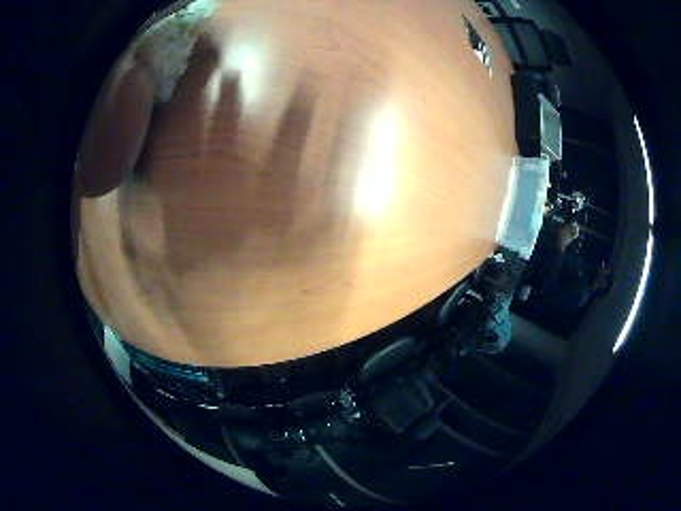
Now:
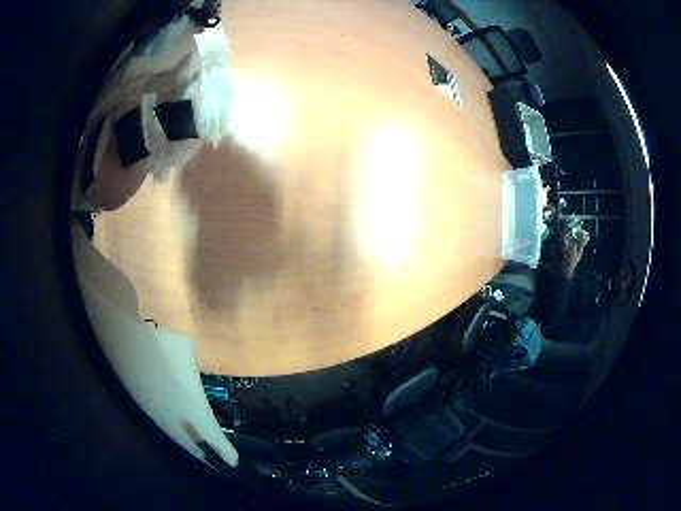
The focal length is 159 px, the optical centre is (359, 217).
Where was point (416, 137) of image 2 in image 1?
[448, 89]
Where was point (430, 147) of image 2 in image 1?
[460, 107]
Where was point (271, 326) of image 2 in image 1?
[245, 316]
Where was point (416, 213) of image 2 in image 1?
[436, 180]
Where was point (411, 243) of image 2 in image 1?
[426, 215]
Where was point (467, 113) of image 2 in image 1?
[493, 86]
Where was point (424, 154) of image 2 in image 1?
[454, 111]
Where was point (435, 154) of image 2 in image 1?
[463, 115]
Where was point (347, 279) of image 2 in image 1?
[348, 257]
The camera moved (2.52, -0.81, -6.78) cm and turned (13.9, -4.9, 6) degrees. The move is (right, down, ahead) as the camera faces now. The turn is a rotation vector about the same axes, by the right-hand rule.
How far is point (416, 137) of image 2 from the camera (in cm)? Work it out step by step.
Match in image 1: (448, 89)
Lens distortion: too large to triangulate
Estimated depth ≈ 28.1 cm
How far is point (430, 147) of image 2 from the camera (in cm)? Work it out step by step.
Match in image 1: (460, 107)
Lens distortion: too large to triangulate
Estimated depth ≈ 30.4 cm
